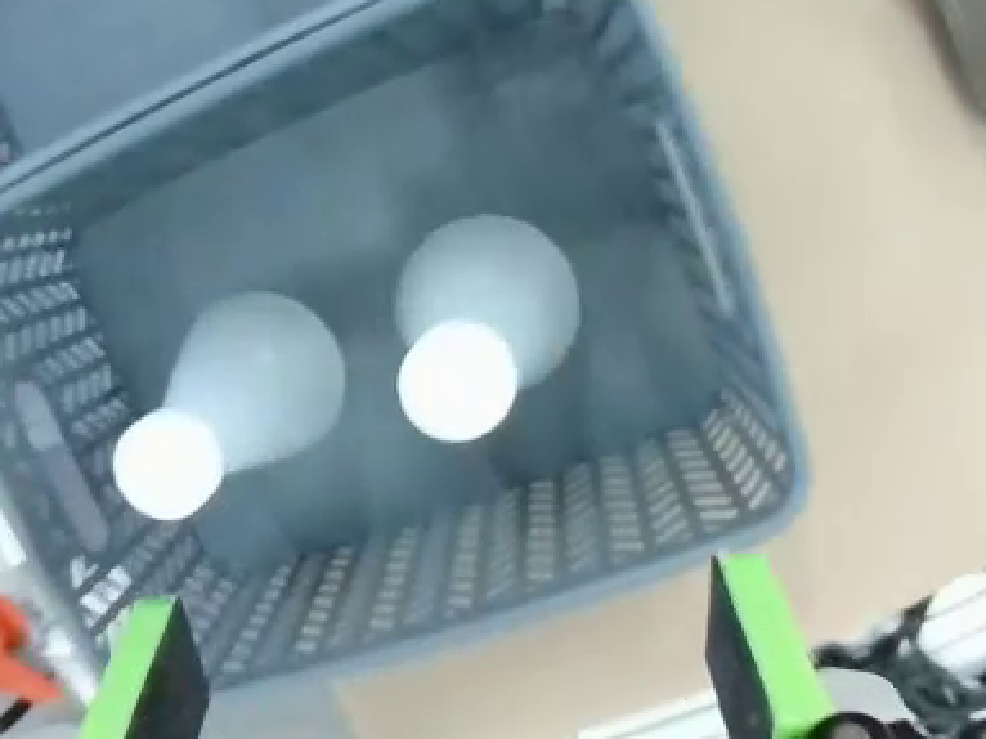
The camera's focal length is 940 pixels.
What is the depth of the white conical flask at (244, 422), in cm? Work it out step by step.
Actual size ≈ 6.3 cm
Edges: (172, 376), (293, 454)
Apparent size = √((293 − 172)² + (454 − 376)²) = 144 px
Depth = focal length × actual size / apparent size = 940 × 6.3 / 144 = 41.1 cm
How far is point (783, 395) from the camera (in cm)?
29.9
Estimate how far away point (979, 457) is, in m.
0.408
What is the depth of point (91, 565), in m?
0.401
